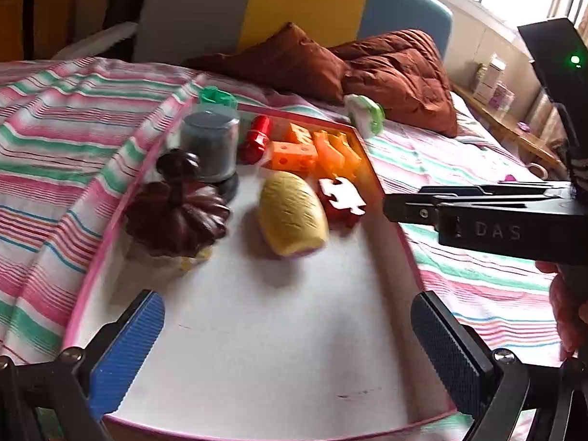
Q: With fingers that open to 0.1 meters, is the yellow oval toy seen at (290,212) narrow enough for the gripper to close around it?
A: yes
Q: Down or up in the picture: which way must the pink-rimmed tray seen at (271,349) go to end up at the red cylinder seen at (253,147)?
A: up
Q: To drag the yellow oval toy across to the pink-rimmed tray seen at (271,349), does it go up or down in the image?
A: down
